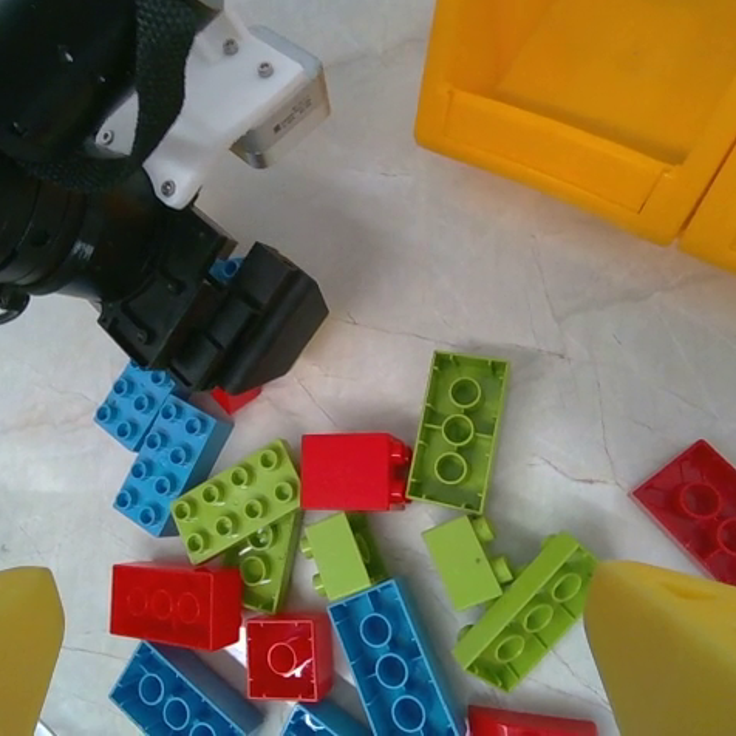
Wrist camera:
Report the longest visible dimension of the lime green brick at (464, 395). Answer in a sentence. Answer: The overall length of the lime green brick at (464, 395) works out to 6.4 centimetres.
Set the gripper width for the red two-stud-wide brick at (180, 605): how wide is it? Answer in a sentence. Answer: A grasp on the red two-stud-wide brick at (180, 605) requires a jaw opening of about 3.3 centimetres.
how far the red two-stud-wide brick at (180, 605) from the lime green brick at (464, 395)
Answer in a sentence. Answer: The real-world distance between the red two-stud-wide brick at (180, 605) and the lime green brick at (464, 395) is approximately 15.5 centimetres.
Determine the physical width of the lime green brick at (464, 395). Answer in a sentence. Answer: A gripper closing on the lime green brick at (464, 395) needs an opening of about 3.1 centimetres.
